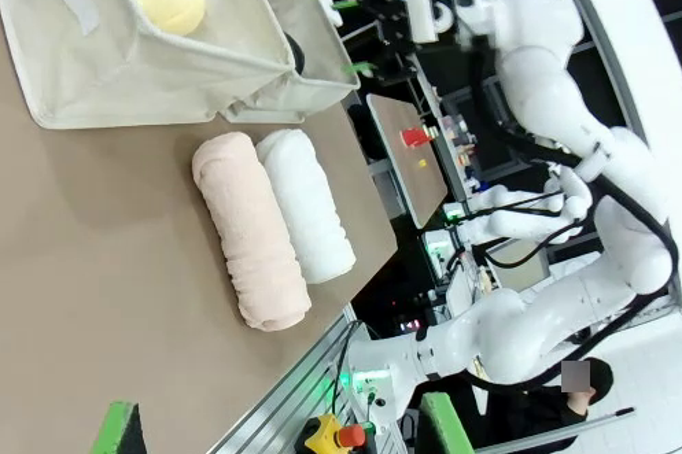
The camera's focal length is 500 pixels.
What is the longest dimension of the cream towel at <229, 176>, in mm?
214 mm
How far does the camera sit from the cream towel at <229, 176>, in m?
0.506 m
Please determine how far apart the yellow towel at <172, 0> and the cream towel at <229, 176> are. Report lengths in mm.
208 mm
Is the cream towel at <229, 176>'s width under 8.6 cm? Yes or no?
Yes
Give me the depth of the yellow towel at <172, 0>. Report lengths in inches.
18.8 in
